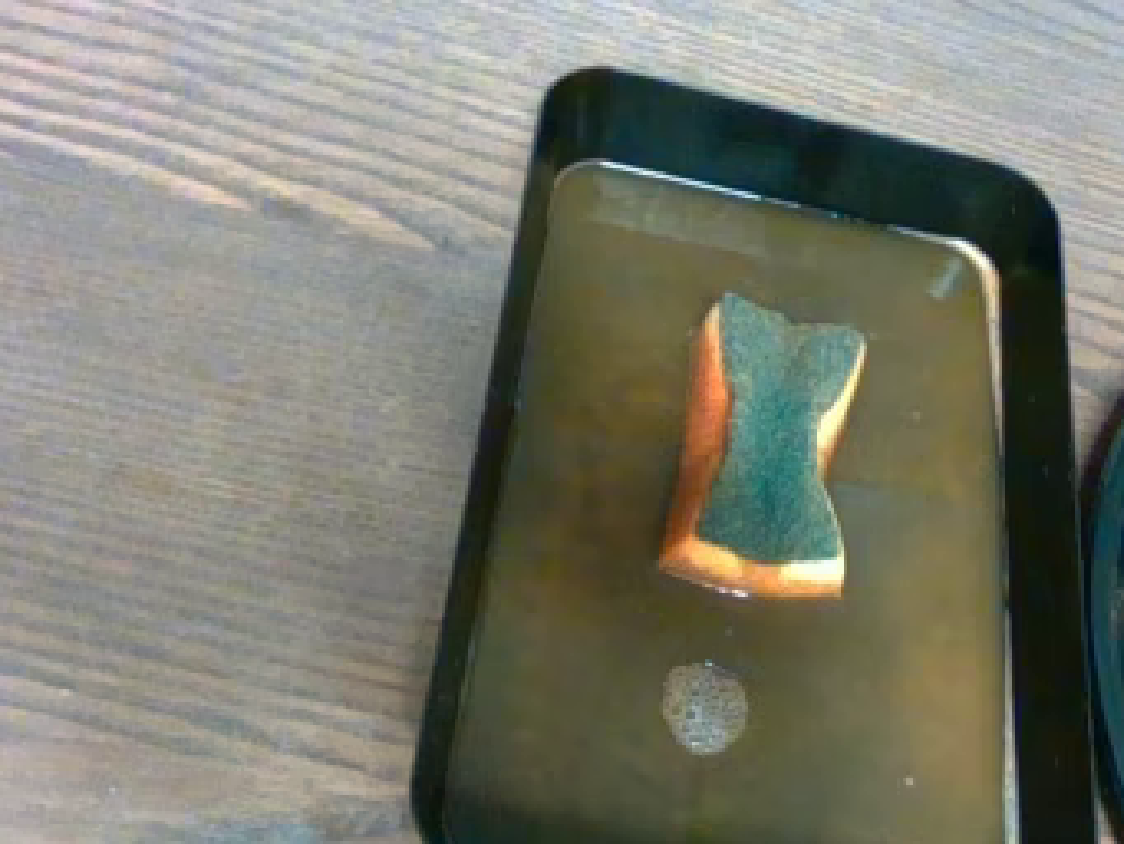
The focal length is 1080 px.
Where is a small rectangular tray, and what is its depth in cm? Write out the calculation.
Position in the image: (627, 123)
Endpoints: (475, 470), (1075, 533)
Apparent size = sqrt((1075 - 475)^2 + (533 - 470)^2) = 603 px
True size: about 18.9 cm
Depth = focal length * true size / apparent size = 1080 * 18.9 / 603 = 33.9 cm
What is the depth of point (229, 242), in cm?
34.6
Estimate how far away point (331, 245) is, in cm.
35.5
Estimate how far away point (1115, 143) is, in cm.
46.4
